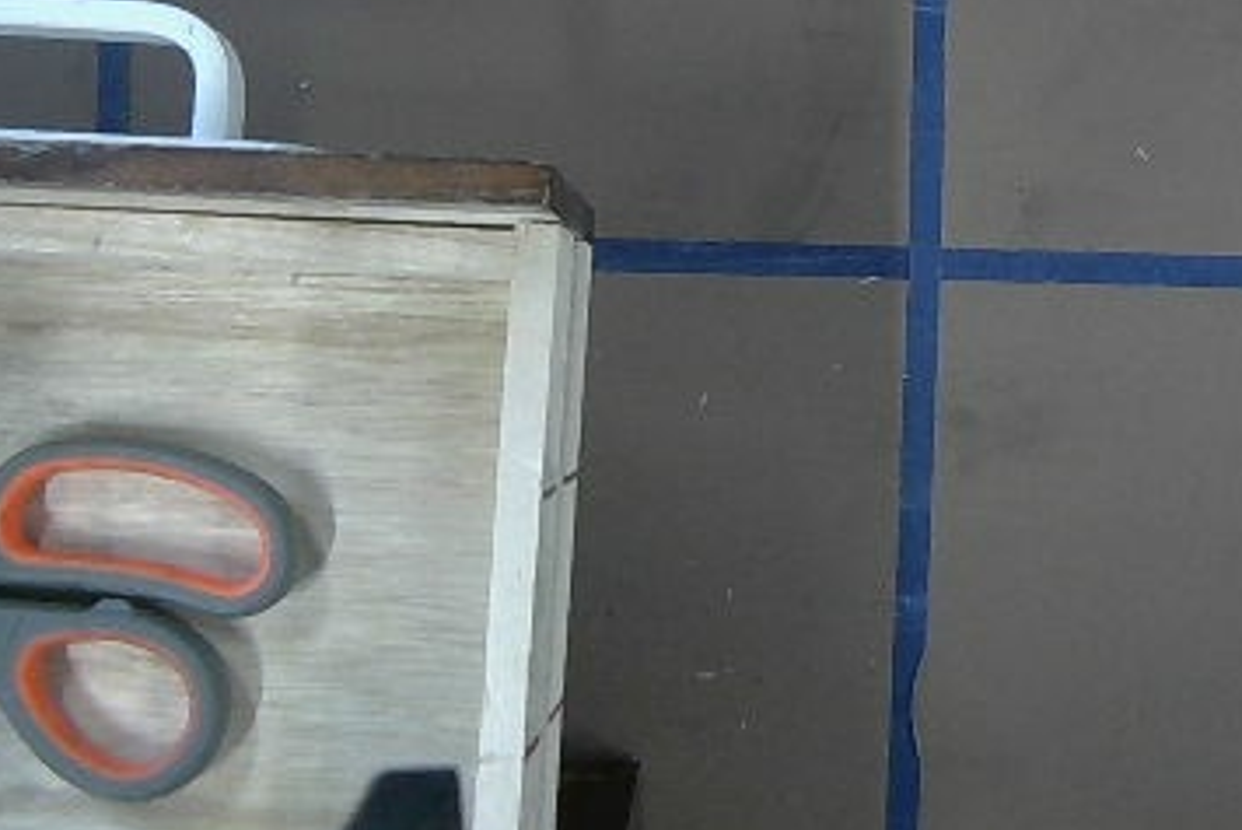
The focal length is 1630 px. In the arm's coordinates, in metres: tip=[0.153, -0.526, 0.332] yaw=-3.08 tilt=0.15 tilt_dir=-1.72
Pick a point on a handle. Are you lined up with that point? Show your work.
Handle: pixel (106, 12)
Where the gripper would land: (837, 426)
Offset right in the picture ≈ -0.163 m
Offset up in the picture ≈ 0.110 m
Picture right, in the arm's axes = (cos(yaw), sin(yaw)) = (cos(-3.08), sin(-3.08)) = (-0.998, -0.062)
Picture up, in the arm's axes = (-sin(yaw), cos(yaw)) = (0.062, -0.998)
Move = offset right × picture right + offset up × picture up = -0.163 × (-0.998, -0.062) + 0.110 × (0.062, -0.998) = (0.169, -0.100) m
Target = tip + move = (0.153, -0.526) + (0.169, -0.100) = (0.322, -0.626) m
Length of the move = √(0.169² + (-0.100)²) = 0.196 m
Lined up (within 0.02 m)? 0.196 ≥ 0.02, so no
